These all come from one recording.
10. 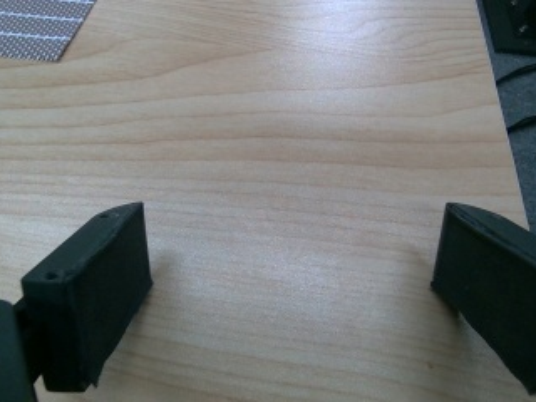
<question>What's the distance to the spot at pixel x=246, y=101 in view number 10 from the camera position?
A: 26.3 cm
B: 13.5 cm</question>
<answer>B</answer>
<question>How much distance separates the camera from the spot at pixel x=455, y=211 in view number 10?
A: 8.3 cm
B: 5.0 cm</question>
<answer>A</answer>
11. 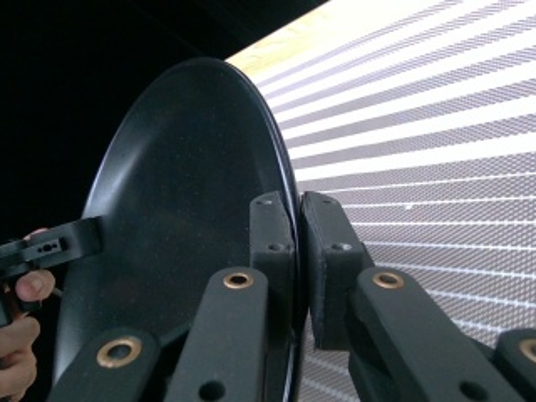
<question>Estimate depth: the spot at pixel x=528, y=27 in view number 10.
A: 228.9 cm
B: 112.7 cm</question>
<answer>B</answer>
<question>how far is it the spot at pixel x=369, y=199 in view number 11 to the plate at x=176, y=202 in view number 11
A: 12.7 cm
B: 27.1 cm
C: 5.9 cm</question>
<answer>A</answer>
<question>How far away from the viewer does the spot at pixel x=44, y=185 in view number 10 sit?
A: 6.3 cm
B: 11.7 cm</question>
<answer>B</answer>
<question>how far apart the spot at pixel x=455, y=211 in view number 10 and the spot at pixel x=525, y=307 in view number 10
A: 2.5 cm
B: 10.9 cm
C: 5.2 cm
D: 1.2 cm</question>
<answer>A</answer>
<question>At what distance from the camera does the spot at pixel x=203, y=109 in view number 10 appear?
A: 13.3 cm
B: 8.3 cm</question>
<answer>A</answer>
